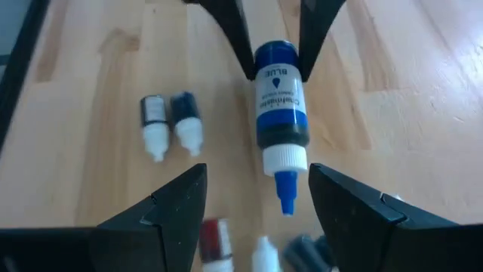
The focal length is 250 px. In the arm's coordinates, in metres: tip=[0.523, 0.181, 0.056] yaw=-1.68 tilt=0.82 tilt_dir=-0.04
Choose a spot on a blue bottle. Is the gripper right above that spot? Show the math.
Blue bottle: at (282, 123)
Spot straight below the gripper: (263, 204)
Error right in the picture ≈ 0.011 m
Error up in the picture ≈ 0.034 m
Picture right, in the arm's axes = (cos(yaw), sin(yaw)) = (cos(-1.68), sin(-1.68)) = (-0.109, -0.994)
Picture up, in the arm's axes = (-sin(yaw), cos(yaw)) = (0.994, -0.109)
Move = error right × picture right + error up × picture up = 0.011 × (-0.109, -0.994) + 0.034 × (0.994, -0.109) = (0.033, -0.015) m
Goal = tip + move = (0.523, 0.181) + (0.033, -0.015) = (0.556, 0.166) m
Length of the move = √(0.033² + (-0.015)²) = 0.036 m
Lined up (within 0.02 m)? 0.036 ≥ 0.02, so no
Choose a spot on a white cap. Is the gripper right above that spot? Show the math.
White cap: at (155, 131)
Spot straight below the gripper: (263, 204)
Error right in the picture ≈ -0.073 m
Error up in the picture ≈ 0.046 m
Picture right, in the arm's axes = (cos(yaw), sin(yaw)) = (cos(-1.68), sin(-1.68)) = (-0.109, -0.994)
Picture up, in the arm's axes = (-sin(yaw), cos(yaw)) = (0.994, -0.109)
Move = error right × picture right + error up × picture up = -0.073 × (-0.109, -0.994) + 0.046 × (0.994, -0.109) = (0.054, 0.068) m
Goal = tip + move = (0.523, 0.181) + (0.054, 0.068) = (0.577, 0.249) m
Length of the move = √(0.054² + 0.068²) = 0.087 m
Lined up (within 0.02 m)? 0.087 ≥ 0.02, so no
